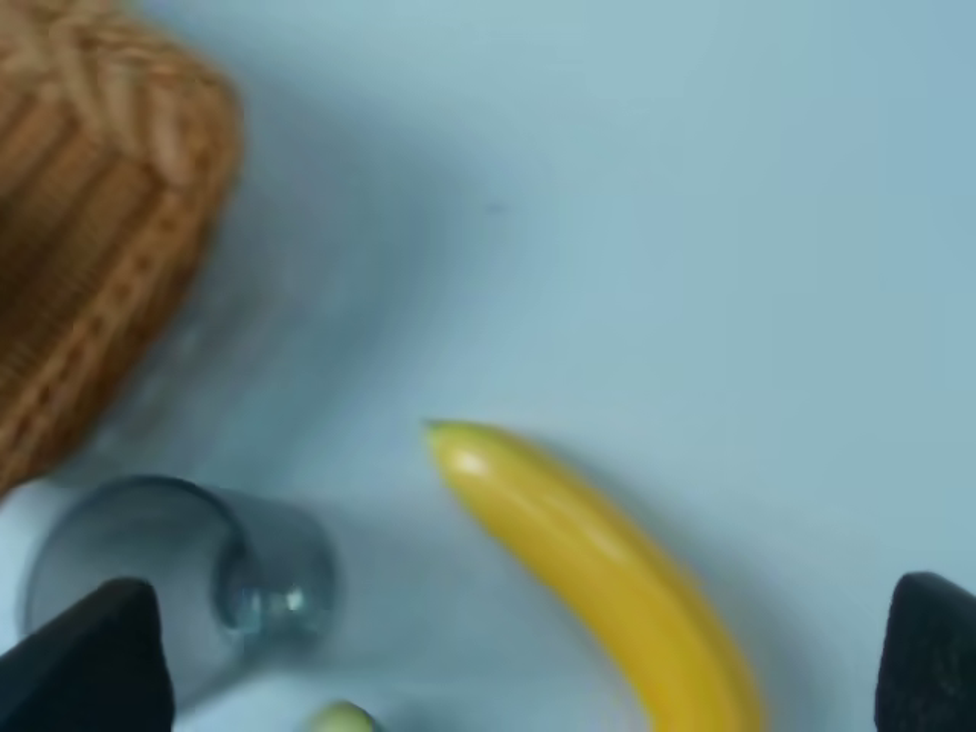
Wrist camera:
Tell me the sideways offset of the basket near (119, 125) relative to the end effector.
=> Left 13.6 centimeters.
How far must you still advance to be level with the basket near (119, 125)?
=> About 27.0 centimeters.
